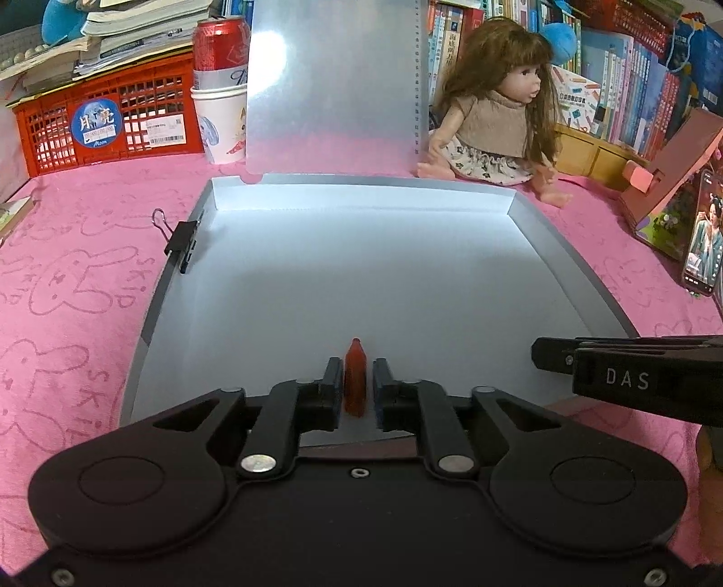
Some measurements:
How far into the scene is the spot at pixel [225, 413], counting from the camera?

7.6 cm

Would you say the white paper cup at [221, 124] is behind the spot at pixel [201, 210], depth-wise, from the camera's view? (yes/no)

yes

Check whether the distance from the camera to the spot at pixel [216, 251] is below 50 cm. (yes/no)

yes

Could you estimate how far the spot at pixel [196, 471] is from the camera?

5.2 cm

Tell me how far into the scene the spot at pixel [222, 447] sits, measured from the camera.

6.9 cm

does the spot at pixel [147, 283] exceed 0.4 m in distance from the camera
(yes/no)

no

